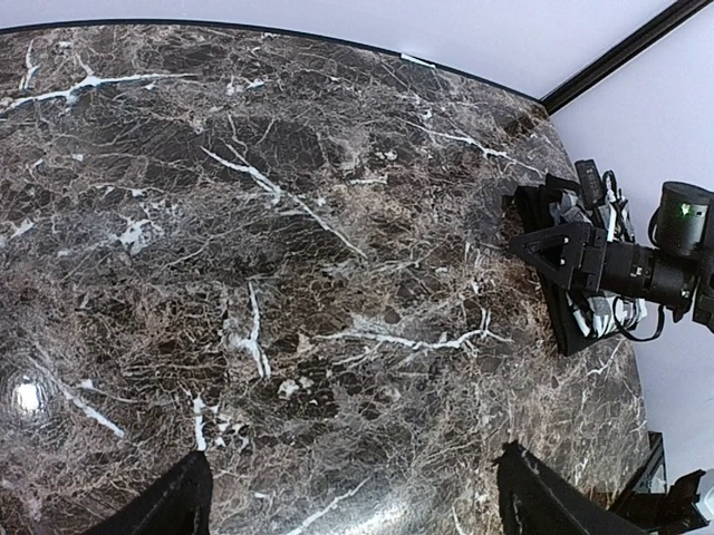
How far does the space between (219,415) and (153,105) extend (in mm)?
261

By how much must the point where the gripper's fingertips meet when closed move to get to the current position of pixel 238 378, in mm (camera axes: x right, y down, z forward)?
(-79, 23, 162)

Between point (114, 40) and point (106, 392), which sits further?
point (114, 40)

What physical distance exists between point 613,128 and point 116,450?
877 millimetres

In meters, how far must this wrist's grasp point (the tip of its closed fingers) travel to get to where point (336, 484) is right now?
0.20

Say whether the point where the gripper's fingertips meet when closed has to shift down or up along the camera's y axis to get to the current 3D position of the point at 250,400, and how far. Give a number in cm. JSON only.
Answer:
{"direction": "down", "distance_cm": 3.9}

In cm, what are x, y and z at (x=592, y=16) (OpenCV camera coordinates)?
(41.1, -42.4, 45.1)

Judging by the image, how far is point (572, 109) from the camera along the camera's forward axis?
667 millimetres

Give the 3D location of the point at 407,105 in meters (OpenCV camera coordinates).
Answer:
(0.074, -0.199, 0.434)

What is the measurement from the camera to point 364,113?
39.5cm

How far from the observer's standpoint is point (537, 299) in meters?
0.43

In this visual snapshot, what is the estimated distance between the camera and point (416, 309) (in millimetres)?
343

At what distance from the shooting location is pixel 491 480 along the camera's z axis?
32.2 cm

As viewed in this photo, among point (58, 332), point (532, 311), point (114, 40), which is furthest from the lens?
point (532, 311)

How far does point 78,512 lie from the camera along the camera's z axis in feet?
0.56

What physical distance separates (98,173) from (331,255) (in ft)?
0.67

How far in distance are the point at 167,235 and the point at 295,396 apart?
5.95 inches

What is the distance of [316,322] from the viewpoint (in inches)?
11.61

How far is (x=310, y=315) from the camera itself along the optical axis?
0.29 meters

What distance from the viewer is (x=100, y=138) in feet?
0.84

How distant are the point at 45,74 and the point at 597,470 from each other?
0.79m

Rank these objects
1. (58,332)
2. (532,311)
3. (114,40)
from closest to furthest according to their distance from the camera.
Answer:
(58,332) → (114,40) → (532,311)

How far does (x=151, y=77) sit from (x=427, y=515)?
1.527ft

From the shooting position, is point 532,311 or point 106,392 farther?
point 532,311

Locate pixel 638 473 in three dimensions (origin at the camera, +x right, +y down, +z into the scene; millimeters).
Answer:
(502, 352, 460)

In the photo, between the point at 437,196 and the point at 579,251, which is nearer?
the point at 579,251

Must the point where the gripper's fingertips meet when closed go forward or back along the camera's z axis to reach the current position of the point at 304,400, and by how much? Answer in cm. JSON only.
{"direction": "forward", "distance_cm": 17.8}
